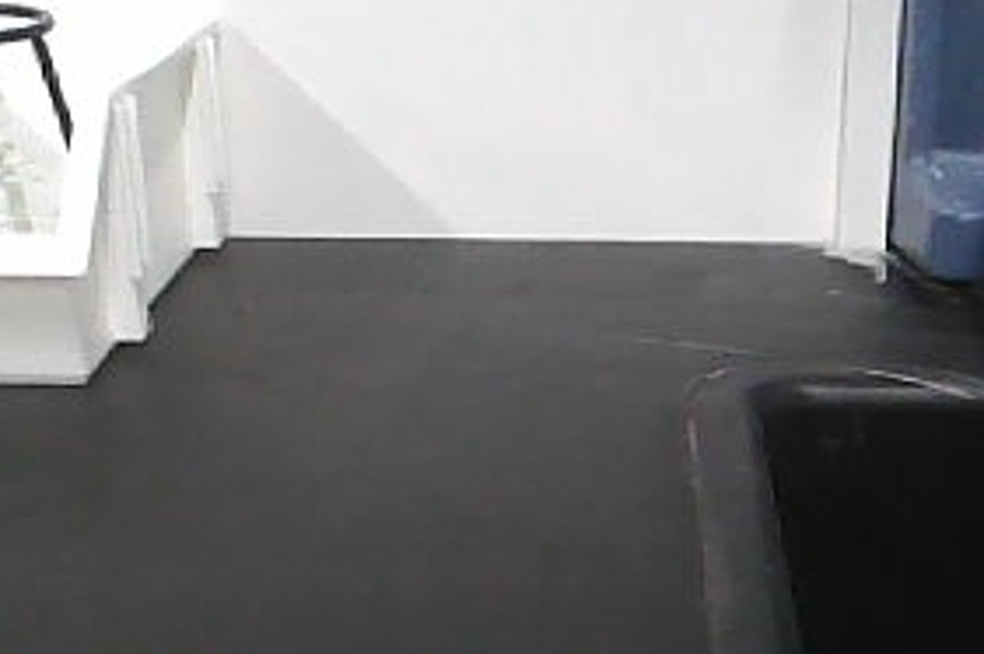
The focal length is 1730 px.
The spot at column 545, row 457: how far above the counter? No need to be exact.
~0cm
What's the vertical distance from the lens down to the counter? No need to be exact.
~25cm
